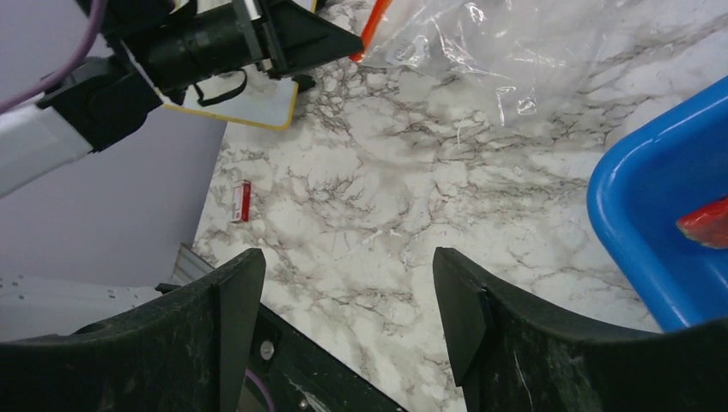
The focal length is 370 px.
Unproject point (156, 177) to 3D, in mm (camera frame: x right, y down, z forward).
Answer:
(-414, -62, 729)

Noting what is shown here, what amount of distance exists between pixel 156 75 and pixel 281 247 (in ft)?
1.011

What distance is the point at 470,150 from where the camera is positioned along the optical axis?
15.80 inches

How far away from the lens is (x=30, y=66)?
0.566 m

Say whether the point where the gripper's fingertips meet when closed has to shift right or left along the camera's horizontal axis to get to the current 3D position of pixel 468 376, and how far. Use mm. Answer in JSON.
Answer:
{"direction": "right", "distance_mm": 36}

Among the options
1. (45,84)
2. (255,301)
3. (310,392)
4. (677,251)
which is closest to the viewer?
(255,301)

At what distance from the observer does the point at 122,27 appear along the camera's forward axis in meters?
0.307

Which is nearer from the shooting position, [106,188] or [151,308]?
[151,308]

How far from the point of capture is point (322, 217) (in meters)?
0.533

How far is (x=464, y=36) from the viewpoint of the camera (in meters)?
0.430

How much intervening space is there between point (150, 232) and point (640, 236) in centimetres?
79.9

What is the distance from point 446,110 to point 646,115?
190mm

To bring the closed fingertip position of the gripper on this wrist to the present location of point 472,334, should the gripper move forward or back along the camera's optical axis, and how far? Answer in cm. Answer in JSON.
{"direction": "back", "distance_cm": 4.9}

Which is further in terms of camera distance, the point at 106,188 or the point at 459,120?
the point at 106,188

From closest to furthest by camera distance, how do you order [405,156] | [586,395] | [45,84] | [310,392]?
[586,395] < [45,84] < [405,156] < [310,392]

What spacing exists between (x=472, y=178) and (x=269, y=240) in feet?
1.149

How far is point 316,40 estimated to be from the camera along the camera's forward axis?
354 mm

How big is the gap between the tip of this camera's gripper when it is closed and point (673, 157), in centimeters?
18.8

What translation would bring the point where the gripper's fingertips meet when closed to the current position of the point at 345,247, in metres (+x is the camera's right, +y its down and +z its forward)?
(-0.021, 0.033, 0.344)

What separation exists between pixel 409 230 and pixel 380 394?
189mm

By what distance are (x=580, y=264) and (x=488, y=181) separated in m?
0.117

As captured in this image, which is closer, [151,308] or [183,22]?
[151,308]

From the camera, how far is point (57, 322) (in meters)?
0.394

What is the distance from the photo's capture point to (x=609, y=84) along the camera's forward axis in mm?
325

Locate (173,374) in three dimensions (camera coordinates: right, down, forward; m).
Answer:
(-0.040, 0.035, 0.077)

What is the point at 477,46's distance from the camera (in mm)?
417

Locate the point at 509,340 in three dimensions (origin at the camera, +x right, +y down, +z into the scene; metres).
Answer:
(0.029, 0.027, 0.076)
